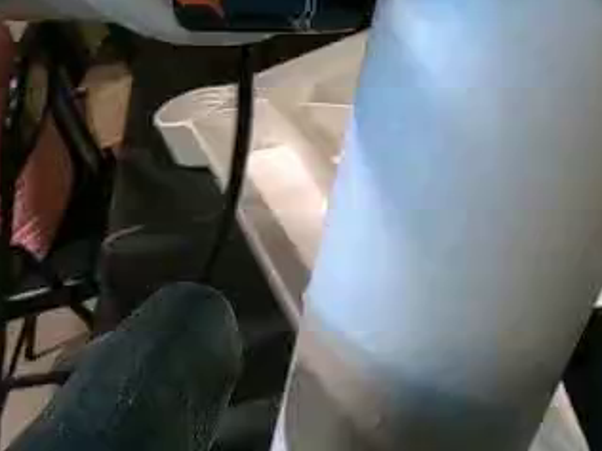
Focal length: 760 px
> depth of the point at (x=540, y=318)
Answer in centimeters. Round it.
8 cm or so.
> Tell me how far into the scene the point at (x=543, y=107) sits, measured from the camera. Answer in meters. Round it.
0.07 m, roughly.
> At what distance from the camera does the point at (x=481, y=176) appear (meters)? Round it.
0.08 m.
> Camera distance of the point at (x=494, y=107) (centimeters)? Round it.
It's about 8 cm away.
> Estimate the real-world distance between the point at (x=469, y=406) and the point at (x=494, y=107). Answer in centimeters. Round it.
Somewhere around 3 cm.
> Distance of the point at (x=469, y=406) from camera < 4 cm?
No
